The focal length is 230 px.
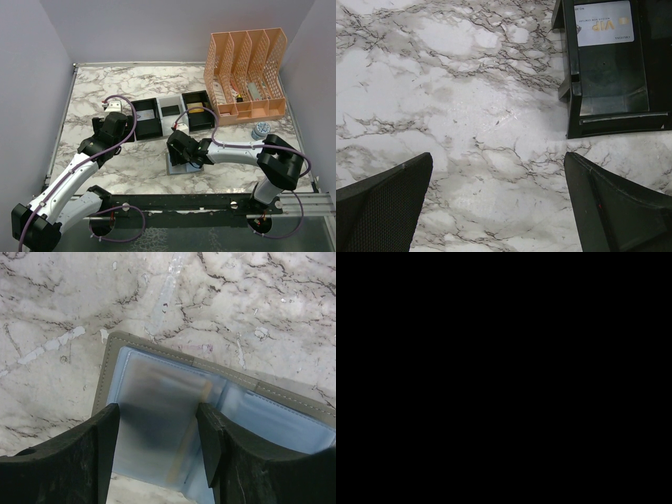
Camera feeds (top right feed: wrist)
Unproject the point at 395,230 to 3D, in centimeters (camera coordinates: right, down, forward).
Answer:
(-4.8, 4.6, 10.0)

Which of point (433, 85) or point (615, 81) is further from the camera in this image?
point (433, 85)

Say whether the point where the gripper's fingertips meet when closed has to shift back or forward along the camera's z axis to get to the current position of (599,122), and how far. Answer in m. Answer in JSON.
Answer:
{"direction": "forward", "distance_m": 0.090}

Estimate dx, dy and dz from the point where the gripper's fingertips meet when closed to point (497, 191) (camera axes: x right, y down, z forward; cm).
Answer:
(-0.5, 6.2, 13.9)

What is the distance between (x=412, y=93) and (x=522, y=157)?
16.8cm

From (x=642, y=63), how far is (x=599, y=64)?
5.3cm

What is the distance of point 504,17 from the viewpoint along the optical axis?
300mm

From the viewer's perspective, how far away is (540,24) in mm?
295

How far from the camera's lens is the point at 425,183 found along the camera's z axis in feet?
0.452

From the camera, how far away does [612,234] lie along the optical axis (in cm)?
8.2

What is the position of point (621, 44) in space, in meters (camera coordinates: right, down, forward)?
(0.148, -0.102, 0.281)

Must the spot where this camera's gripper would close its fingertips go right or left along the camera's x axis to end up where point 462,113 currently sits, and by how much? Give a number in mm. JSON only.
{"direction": "left", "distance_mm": 50}

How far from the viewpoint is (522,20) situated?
0.297m

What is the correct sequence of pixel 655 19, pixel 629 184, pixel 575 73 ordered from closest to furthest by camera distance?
pixel 629 184 → pixel 575 73 → pixel 655 19

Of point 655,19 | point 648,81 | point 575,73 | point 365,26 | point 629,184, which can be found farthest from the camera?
point 365,26

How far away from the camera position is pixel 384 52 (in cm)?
31.2

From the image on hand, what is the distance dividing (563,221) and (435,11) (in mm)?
320

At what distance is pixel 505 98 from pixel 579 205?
0.194 m

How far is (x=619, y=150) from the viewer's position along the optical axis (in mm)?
277

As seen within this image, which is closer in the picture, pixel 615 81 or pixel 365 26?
pixel 615 81

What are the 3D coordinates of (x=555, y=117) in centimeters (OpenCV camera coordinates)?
(6.5, -1.0, 28.6)

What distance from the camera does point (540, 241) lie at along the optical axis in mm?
279

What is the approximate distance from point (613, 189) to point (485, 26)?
0.275 meters

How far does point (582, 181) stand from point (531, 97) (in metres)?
0.187

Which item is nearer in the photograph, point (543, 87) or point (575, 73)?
point (575, 73)

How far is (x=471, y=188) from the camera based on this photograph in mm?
291

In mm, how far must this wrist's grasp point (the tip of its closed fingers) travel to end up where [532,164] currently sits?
145
